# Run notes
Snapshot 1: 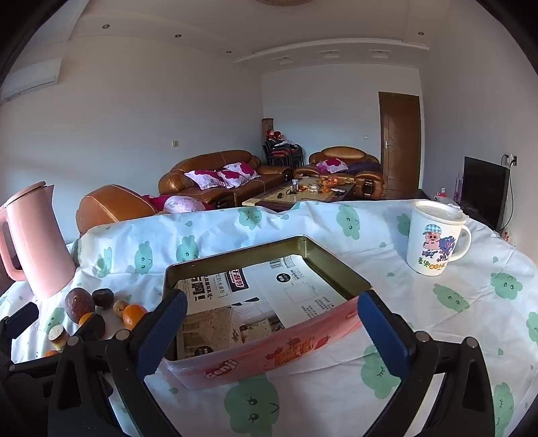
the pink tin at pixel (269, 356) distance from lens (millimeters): 147
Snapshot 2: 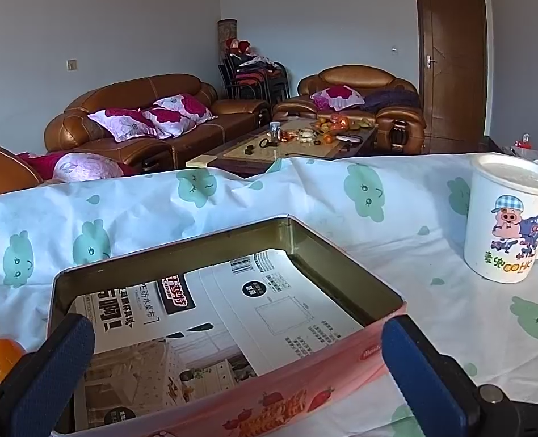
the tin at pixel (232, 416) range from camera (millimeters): 143
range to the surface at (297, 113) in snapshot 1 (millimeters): 3974
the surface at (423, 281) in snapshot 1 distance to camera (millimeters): 237
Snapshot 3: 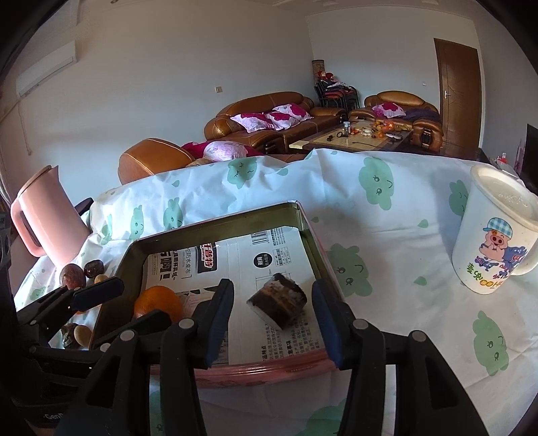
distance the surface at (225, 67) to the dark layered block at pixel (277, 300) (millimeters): 3187
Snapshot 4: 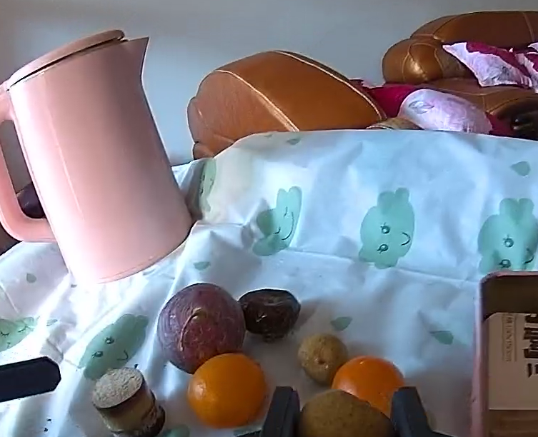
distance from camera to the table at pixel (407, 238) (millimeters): 306
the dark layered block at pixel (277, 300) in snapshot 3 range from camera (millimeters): 140
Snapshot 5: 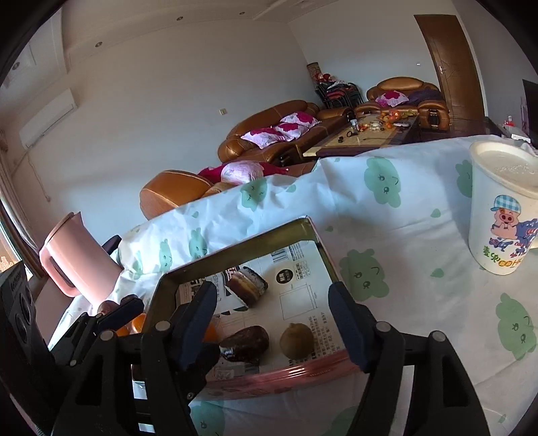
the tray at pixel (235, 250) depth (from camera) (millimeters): 233
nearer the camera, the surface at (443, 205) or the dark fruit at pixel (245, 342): dark fruit at pixel (245, 342)
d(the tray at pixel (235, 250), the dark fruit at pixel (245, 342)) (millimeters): 111
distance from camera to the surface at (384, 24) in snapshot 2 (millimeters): 3611
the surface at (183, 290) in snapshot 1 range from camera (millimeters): 250
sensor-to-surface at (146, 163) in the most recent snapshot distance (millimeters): 2008
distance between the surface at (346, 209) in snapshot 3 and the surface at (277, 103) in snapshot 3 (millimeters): 3131
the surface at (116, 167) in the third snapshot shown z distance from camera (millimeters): 1756
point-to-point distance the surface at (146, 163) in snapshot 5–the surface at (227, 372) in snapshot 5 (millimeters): 2517
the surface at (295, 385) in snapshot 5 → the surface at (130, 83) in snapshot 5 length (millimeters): 2964
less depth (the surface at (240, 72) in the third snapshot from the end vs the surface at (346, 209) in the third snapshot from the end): surface at (346, 209) in the third snapshot from the end
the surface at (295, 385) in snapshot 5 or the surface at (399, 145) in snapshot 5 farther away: surface at (399, 145) in snapshot 5
